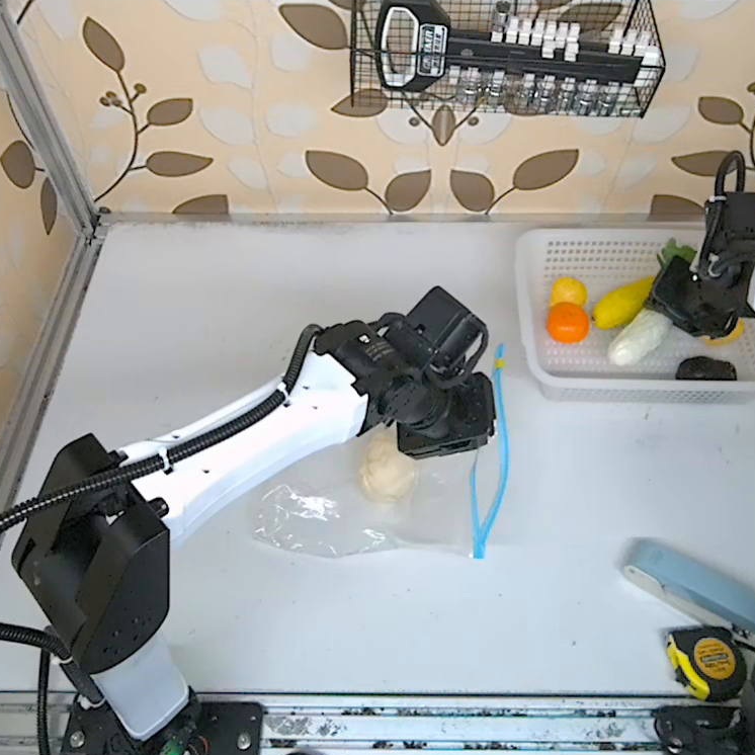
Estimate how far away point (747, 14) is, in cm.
98.7
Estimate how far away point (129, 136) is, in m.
1.140
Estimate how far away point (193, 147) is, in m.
1.157
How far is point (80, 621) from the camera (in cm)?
45.3
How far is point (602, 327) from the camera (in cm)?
107.5
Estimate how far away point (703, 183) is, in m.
1.200
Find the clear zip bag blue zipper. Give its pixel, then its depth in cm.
(375, 493), 89.3 cm
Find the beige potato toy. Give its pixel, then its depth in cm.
(388, 475), 88.4 cm
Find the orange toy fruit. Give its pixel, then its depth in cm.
(566, 322), 105.0 cm
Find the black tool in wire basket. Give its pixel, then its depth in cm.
(417, 48), 85.9 cm
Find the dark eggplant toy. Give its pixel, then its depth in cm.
(697, 367), 98.3 cm
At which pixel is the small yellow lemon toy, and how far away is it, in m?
(567, 289), 1.078 m
